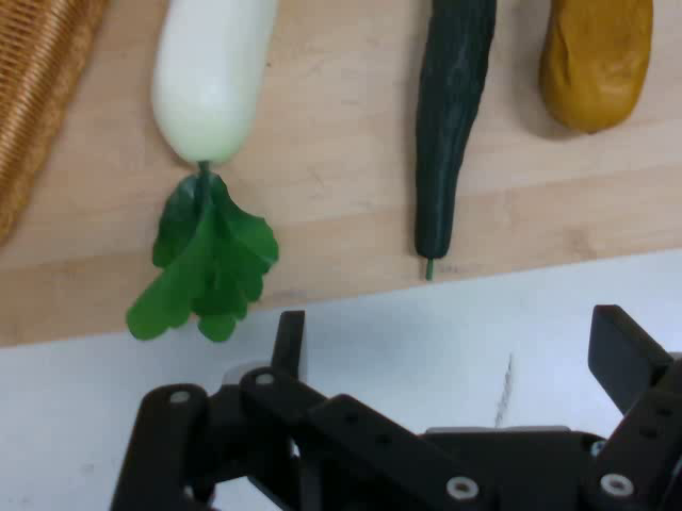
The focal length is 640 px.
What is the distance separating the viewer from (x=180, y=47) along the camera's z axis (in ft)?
1.090

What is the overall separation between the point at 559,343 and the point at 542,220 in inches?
2.59

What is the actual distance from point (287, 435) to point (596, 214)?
0.272 meters

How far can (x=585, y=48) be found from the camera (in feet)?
1.016

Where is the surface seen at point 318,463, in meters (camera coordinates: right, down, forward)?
(-0.004, 0.038, 0.116)

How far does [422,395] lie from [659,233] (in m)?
0.152

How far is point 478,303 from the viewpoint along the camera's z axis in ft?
1.134

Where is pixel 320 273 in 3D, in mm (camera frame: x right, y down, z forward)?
(-12, 10, 354)

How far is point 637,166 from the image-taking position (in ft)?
1.146

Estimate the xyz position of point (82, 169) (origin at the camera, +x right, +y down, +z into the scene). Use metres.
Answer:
(-0.148, -0.049, 0.370)

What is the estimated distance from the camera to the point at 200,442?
12.6 centimetres

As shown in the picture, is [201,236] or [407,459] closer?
[407,459]

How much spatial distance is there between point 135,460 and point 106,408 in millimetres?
269

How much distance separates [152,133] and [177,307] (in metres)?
0.110

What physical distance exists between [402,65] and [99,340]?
0.749 feet

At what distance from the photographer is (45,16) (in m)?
0.342

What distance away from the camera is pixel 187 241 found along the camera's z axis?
0.347 meters

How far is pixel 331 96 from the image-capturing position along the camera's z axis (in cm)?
36.5

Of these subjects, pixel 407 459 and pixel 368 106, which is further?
pixel 368 106

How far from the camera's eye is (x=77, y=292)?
0.363m

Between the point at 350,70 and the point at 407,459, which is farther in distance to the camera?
the point at 350,70
